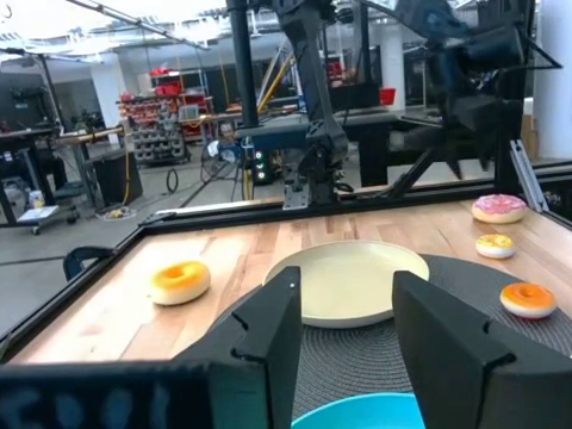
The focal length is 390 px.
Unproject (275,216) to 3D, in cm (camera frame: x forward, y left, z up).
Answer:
(72.8, 1.7, -0.4)

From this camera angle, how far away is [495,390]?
57mm

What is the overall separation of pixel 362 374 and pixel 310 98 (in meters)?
0.47

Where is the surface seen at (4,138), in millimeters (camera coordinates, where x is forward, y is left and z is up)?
(3472, 2394, 645)

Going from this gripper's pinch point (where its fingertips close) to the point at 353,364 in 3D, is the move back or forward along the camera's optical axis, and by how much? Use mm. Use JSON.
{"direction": "forward", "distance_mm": 241}

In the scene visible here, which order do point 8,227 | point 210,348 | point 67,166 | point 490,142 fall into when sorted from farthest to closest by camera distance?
point 67,166, point 8,227, point 490,142, point 210,348

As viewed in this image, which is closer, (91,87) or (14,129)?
(14,129)

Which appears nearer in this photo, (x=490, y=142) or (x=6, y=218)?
(x=490, y=142)

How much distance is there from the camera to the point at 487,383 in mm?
58

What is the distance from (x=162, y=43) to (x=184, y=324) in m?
4.57

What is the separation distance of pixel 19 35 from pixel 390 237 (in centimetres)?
501.3

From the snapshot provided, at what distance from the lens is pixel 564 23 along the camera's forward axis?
9.771ft

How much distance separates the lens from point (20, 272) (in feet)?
8.54

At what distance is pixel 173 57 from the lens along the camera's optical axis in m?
4.47

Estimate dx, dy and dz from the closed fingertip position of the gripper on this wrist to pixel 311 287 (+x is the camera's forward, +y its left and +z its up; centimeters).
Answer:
(37.0, -1.4, -7.1)

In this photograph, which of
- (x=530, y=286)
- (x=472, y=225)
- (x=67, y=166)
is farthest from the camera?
(x=67, y=166)

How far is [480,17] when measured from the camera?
54.0 centimetres

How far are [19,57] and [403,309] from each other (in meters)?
5.31

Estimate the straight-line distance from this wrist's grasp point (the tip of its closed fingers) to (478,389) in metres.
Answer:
0.05

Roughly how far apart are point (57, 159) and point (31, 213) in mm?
621

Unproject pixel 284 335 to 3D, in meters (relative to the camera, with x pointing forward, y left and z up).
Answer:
(0.074, 0.000, -0.023)

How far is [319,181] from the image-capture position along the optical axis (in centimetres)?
72.8

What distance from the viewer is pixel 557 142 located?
3308 millimetres

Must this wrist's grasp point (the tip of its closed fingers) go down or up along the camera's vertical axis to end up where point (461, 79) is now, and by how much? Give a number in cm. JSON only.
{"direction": "up", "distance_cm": 22.5}

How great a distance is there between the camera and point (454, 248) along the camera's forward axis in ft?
1.73
